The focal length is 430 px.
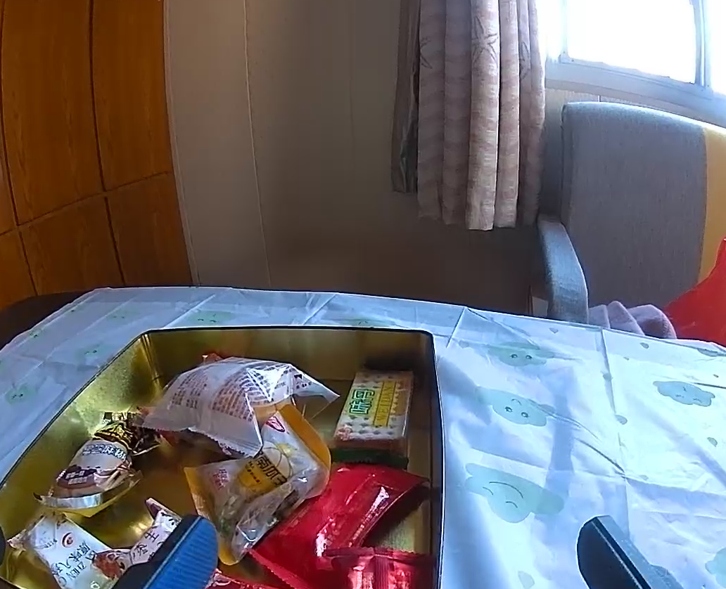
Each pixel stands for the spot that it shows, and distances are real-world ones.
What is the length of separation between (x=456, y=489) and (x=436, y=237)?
3.982 feet

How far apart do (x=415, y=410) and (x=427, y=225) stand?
3.731 ft

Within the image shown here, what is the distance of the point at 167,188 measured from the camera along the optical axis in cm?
168.4

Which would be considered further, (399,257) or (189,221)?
(189,221)

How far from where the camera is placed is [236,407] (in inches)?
9.85

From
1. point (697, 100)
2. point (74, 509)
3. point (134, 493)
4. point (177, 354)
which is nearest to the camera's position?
point (74, 509)

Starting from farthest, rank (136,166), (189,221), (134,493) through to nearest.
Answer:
(189,221) → (136,166) → (134,493)

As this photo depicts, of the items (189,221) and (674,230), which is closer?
(674,230)

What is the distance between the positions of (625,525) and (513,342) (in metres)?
0.241

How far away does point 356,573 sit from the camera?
0.166 meters

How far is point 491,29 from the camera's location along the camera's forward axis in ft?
2.933

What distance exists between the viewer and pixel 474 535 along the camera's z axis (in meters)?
0.214

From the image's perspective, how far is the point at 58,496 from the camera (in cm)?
20.5

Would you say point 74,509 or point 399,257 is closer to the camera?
point 74,509

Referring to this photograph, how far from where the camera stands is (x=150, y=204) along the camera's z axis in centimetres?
160.3

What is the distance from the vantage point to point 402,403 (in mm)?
304

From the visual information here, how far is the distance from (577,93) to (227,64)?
1235mm

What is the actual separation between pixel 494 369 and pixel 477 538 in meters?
0.192

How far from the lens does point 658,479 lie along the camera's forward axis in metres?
0.236

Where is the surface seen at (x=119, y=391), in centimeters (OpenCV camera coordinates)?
(-22.0, 7.5, 33.6)

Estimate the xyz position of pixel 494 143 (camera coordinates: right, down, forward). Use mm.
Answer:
(314, -391, 999)

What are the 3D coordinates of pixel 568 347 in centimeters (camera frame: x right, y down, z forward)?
(21.5, 4.9, 41.4)

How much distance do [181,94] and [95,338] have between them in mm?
1443
